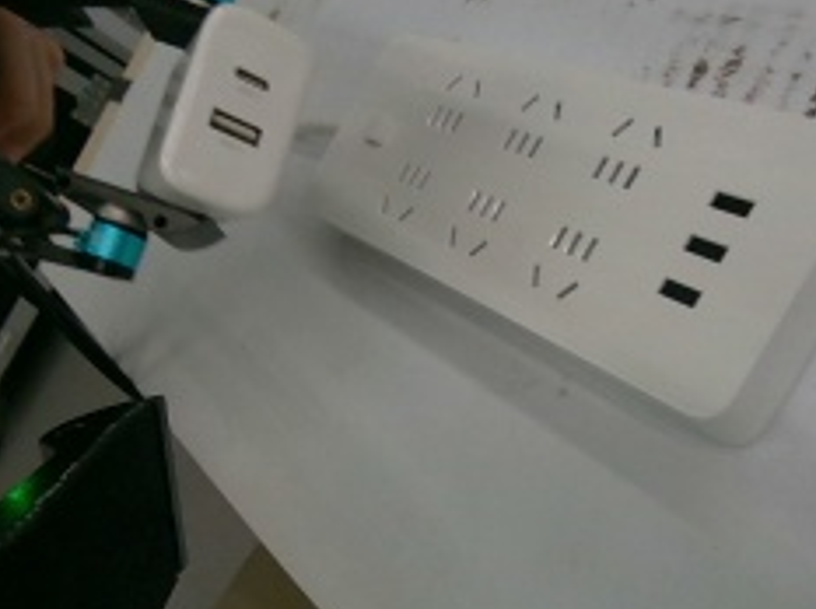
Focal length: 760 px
Which is narrower in reality: the white power strip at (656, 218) or the charger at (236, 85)?
=> the charger
Judging by the image, which way, down or up, should the white power strip go to reach the charger?
=> up
If you use the charger as a reference, is the white power strip on the left or the right in the photo?
=> right
